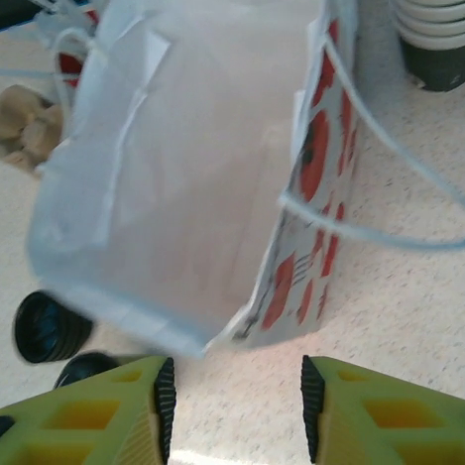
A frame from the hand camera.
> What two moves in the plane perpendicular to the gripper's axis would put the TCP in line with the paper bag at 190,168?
left: 1.5in and down: 1.1in
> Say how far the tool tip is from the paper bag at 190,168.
10.4in
